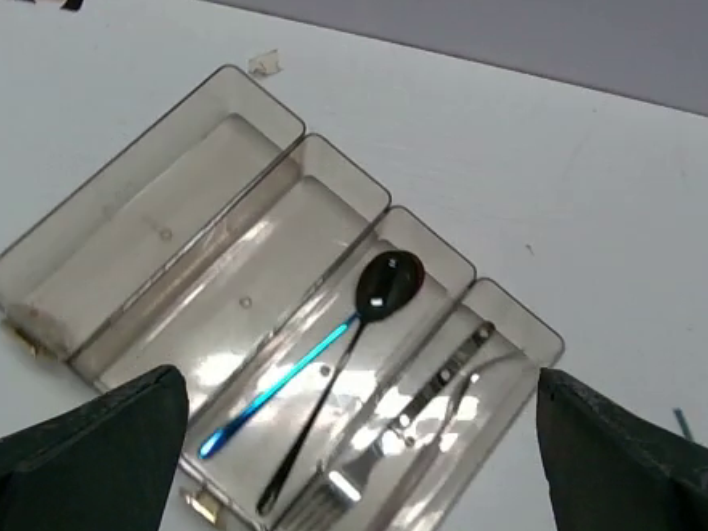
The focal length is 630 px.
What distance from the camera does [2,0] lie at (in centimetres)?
52.3

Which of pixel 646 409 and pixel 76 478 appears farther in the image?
pixel 646 409

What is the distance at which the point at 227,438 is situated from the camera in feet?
1.42

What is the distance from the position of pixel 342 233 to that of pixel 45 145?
0.23 meters

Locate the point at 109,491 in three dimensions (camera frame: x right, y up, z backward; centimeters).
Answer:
(-4.3, -4.0, -10.9)

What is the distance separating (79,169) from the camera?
0.49 m

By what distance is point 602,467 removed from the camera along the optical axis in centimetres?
9.9

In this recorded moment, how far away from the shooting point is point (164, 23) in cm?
53.7

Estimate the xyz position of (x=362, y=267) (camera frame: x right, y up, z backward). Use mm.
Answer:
(7, -2, -487)

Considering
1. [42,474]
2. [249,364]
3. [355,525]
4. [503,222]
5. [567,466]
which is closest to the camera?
[42,474]

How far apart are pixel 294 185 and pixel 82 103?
17.5cm

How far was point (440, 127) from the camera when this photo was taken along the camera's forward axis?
0.54m

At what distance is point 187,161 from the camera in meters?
0.50

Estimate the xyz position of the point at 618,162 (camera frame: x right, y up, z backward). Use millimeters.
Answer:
(234, 90, -552)

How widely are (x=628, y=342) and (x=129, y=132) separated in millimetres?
428

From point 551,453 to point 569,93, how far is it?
503 mm

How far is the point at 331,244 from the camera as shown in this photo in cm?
49.0

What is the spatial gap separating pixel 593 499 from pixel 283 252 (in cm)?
39.5

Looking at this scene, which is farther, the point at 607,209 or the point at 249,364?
the point at 607,209

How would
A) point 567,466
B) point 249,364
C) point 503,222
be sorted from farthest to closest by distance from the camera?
1. point 503,222
2. point 249,364
3. point 567,466

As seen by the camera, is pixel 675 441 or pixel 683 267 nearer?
pixel 675 441

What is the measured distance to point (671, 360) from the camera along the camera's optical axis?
49.6 centimetres

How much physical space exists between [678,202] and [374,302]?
0.29 metres
